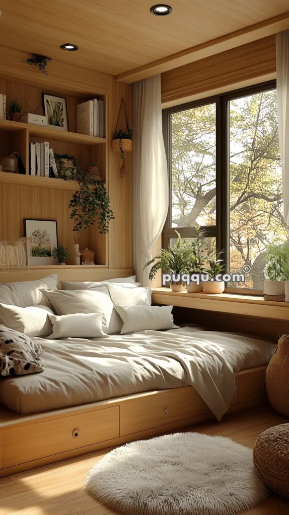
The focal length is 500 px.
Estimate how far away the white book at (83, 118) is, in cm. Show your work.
Opposite edges: (86, 101), (85, 135)
Actual size ≈ 31.1 cm
Apparent size = √((86 − 85)² + (135 − 101)²) = 34 px
Depth = focal length × actual size ÷ apparent size = 500 × 31.1 ÷ 34 = 457.4 cm
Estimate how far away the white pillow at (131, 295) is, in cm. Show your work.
Opposite edges: (109, 294), (150, 297)
Actual size ≈ 34.8 cm
Apparent size = √((150 − 109)² + (297 − 294)²) = 41 px
Depth = focal length × actual size ÷ apparent size = 500 × 34.8 ÷ 41 = 424.4 cm
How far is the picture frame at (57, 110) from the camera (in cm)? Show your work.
Opposite edges: (43, 94), (68, 130)
Actual size ≈ 39.7 cm
Apparent size = √((68 − 43)² + (130 − 94)²) = 44 px
Depth = focal length × actual size ÷ apparent size = 500 × 39.7 ÷ 44 = 451.1 cm
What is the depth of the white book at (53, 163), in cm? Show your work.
Opposite edges: (49, 149), (55, 178)
Actual size ≈ 25.9 cm
Apparent size = √((55 − 49)² + (178 − 149)²) = 30 px
Depth = focal length × actual size ÷ apparent size = 500 × 25.9 ÷ 30 = 431.7 cm
